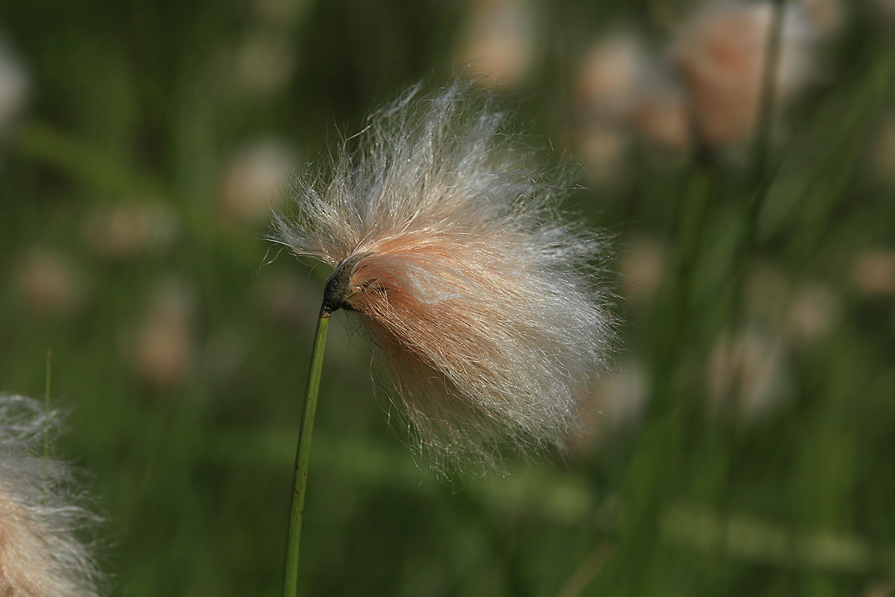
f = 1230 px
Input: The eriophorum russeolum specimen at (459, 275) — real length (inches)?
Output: It measures roughly 1.5 inches.
